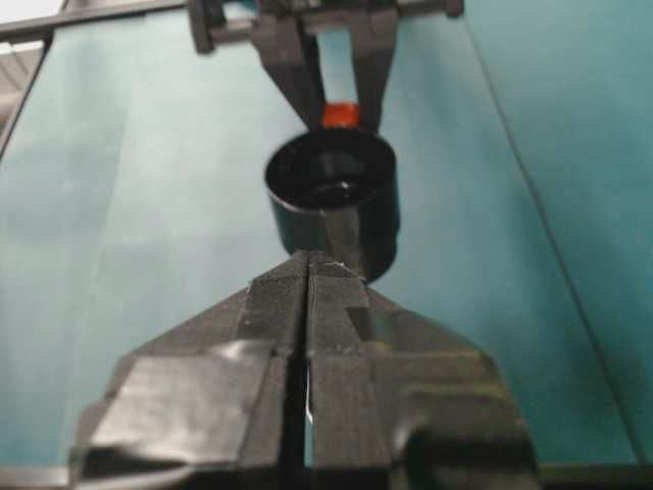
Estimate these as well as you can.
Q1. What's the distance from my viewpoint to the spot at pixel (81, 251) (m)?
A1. 0.501 meters

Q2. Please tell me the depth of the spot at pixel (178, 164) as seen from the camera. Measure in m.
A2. 0.560 meters

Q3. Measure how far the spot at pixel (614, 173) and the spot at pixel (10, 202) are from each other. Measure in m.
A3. 0.504 meters

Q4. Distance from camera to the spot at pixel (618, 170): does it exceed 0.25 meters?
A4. yes

